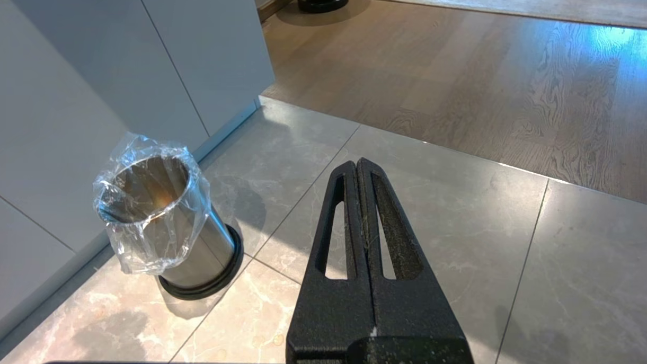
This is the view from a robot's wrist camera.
### the depth at pixel (x=307, y=138)? (in centimetres)
115.5 cm

### How much distance lies between the trash bin seen at (x=152, y=221) and pixel (x=563, y=37), point to point? (in centimetres)
163.9 cm

### Is it pixel (x=12, y=109) or pixel (x=213, y=94) that's farther from the camera?
pixel (x=213, y=94)

### Depth-wise, pixel (x=563, y=37) or pixel (x=609, y=255): which comes first?
pixel (x=609, y=255)

### What depth would a depth sensor at the camera report for pixel (x=30, y=153)? (in centimetres)
69.6 cm

### Tell me the distance between the camera and the trash bin seen at (x=152, y=221). (in centimetres)
62.9 cm

### Less than 39 cm between the lens and pixel (x=599, y=220)? True or false?
false

### Straight-line distance, pixel (x=213, y=94) to pixel (x=609, y=255)? (in centimetres)
110.8 cm

